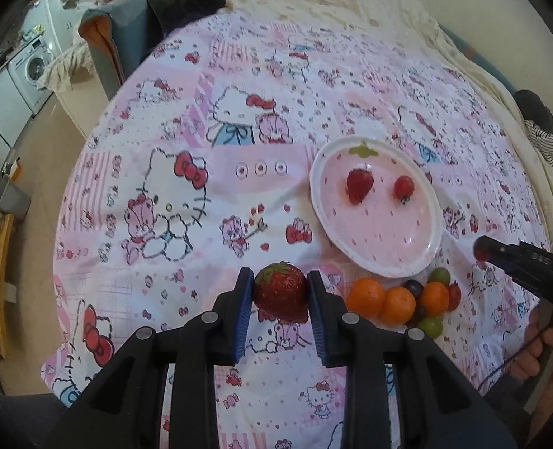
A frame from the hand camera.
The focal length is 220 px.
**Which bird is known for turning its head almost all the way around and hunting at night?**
The owl

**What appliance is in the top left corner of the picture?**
A white washing machine

**Is the point at [280, 293] less than 20 centimeters away from where the picture was taken?**
Yes

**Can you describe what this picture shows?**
A black gripper holds a round red object over a table with a patterned cloth, where a round dish and a group of colourful fruit-like items sit near another gripper.

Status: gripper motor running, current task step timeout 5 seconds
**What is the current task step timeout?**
5 seconds

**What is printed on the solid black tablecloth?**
The tablecloth isn't black; it's pale with a colourful pattern

